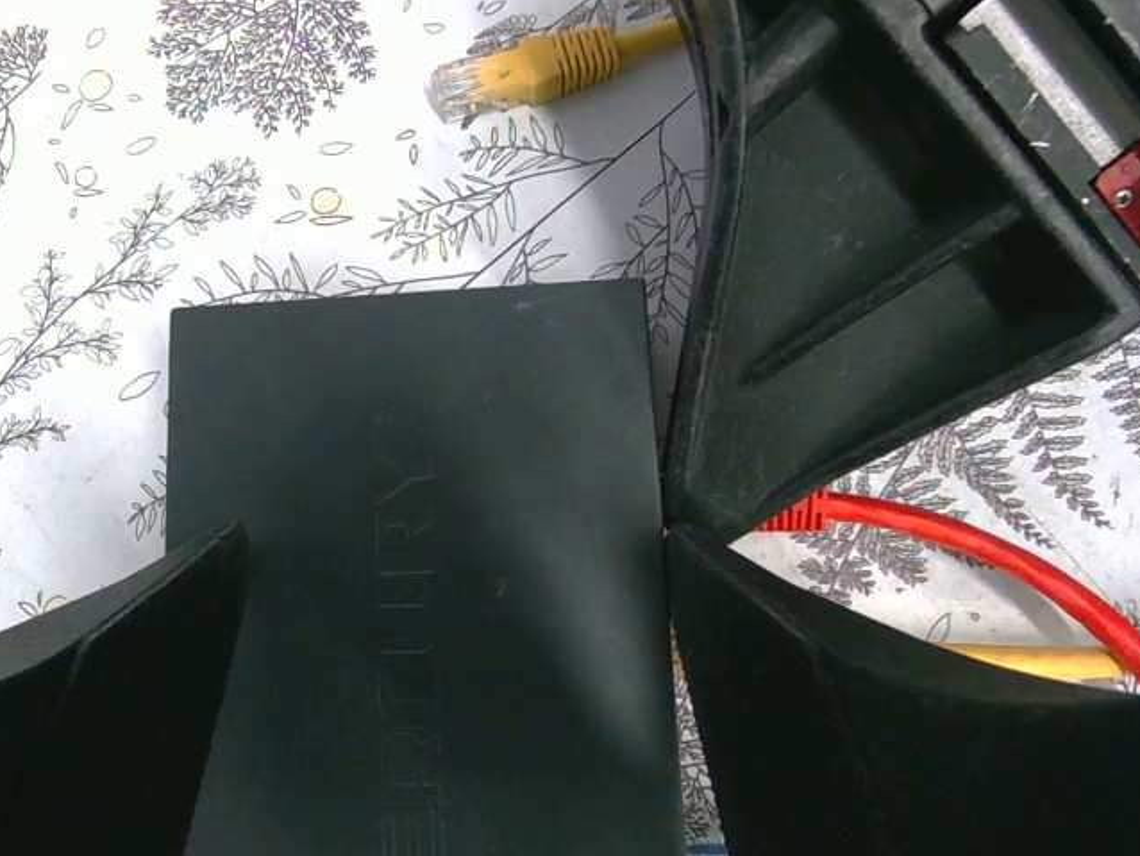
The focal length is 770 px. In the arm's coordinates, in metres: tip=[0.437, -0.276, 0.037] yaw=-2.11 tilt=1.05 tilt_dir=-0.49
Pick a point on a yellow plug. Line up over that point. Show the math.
Yellow plug: pixel (553, 65)
Spot straight below the gripper: (459, 532)
Gap right in the picture ≈ 0.020 m
Gap up in the picture ≈ 0.110 m
Picture right, in the arm's axes = (cos(yaw), sin(yaw)) = (cos(-2.11), sin(-2.11)) = (-0.513, -0.858)
Picture up, in the arm's axes = (-sin(yaw), cos(yaw)) = (0.858, -0.513)
Move = gap right * picture right + gap up * picture up = 0.020 * (-0.513, -0.858) + 0.110 * (0.858, -0.513) = (0.084, -0.074) m
Goal = tip + move = (0.437, -0.276) + (0.084, -0.074) = (0.521, -0.350) m
Distance to move = sqrt(0.084^2 + (-0.074)^2) = 0.112 m
Lined up before moving (within 0.02 m)? 0.112 >= 0.02, so no
